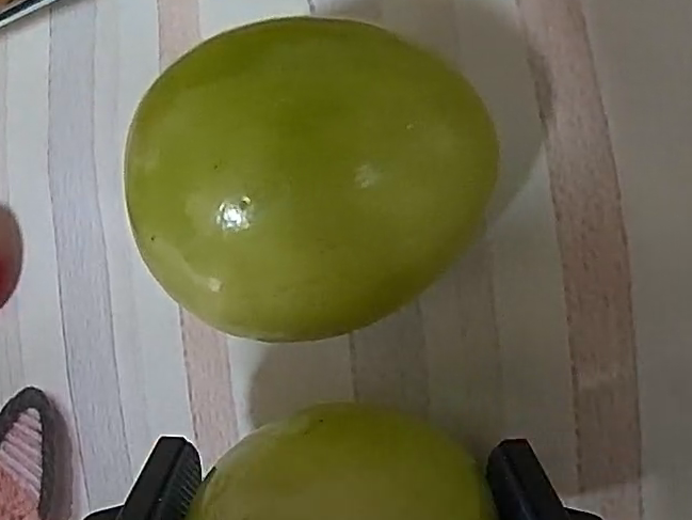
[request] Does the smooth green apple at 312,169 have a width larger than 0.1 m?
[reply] no
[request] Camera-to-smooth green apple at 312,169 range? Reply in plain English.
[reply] From the lens, the smooth green apple at 312,169 is about 0.088 m away.
